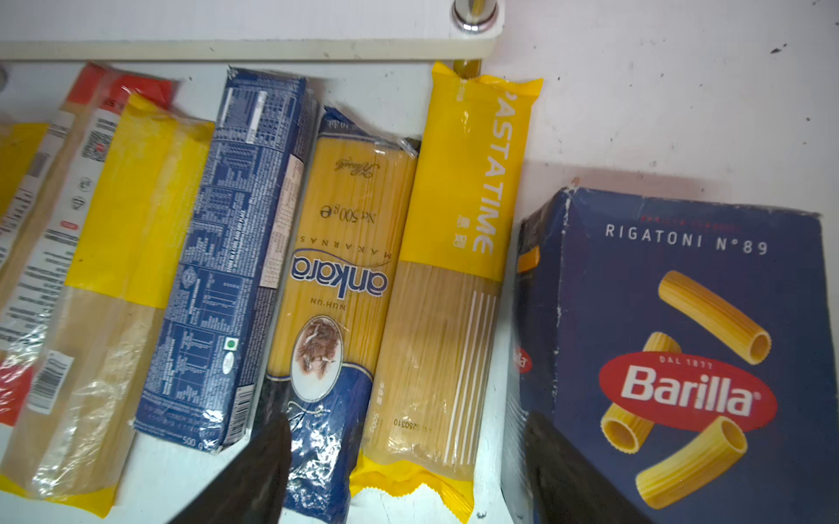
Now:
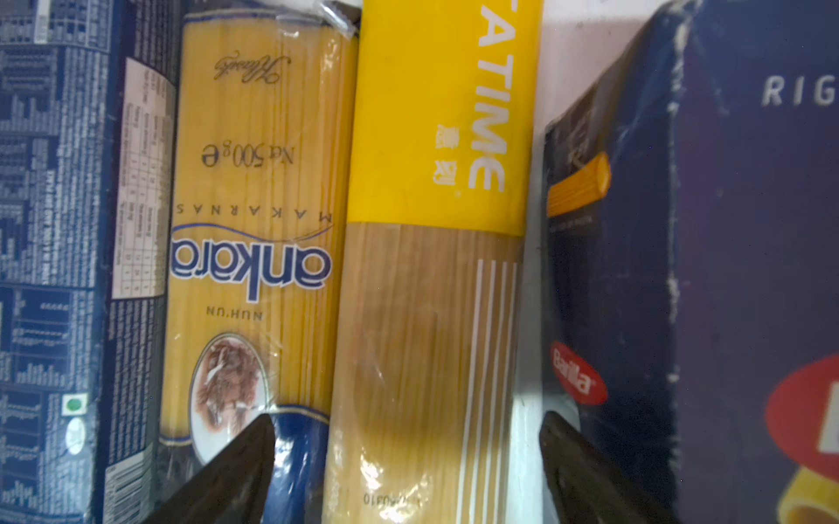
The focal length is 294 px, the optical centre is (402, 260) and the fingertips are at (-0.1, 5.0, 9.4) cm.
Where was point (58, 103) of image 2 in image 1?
[253, 175]
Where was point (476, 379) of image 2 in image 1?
[467, 359]
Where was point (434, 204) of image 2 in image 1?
[451, 257]
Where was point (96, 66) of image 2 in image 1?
[276, 158]
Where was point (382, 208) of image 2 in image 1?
[421, 255]
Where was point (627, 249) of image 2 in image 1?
[543, 292]
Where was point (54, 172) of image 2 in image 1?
[245, 211]
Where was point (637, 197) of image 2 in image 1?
[548, 268]
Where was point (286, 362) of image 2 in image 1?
[354, 337]
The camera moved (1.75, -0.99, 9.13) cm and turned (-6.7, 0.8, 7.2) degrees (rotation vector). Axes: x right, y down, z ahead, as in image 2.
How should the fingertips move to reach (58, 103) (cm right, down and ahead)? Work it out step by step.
In image 1: (253, 175)
Lens distortion: small
Without the rotation = (253, 175) rotated by (6.7, -0.8, -7.2) degrees = (230, 156)
Shift in x = 230 − 58 = 172 px
Pixels from centre = 230 − 402 = -172 px
Depth = (focal length × move right − pixels from centre × move ahead) ÷ shift = (294 × 1.75 − (-172) × 9.13) ÷ 172 = (514.5 − (-1570.36)) ÷ 172 = 2084.86 ÷ 172 = 12.1 cm
Right of the camera ≈ -14.2 cm
Down from the camera ≈ -6.1 cm
From the fingertips = (right, down, depth) − fingertips = (-14.2, -6.1, 12.1) − (-0.1, 5.0, 9.4) = (-14.1, -11.1, 2.7) cm
Is that point where the fingertips would close? no
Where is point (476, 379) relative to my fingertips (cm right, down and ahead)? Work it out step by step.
In image 1: (467, 359)
Lens distortion: small
Without the rotation = (467, 359) rotated by (6.7, -0.8, -7.2) degrees = (470, 314)
Shift in y = 314 − 379 = -65 px
Pixels from centre = 314 − 260 = 54 px
Depth = (focal length × move down − pixels from centre × move ahead) ÷ shift = (294 × (-0.99) − 54 × 9.13) ÷ (-65) = (-291.06 − 493.02) ÷ (-65) = -784.08 ÷ (-65) = 12.1 cm
Right of the camera ≈ 3.1 cm
Down from the camera ≈ 4.6 cm
From the fingertips = (right, down, depth) − fingertips = (3.1, 4.6, 12.1) − (-0.1, 5.0, 9.4) = (3.2, -0.4, 2.7) cm
Is that point where the fingertips would close? no
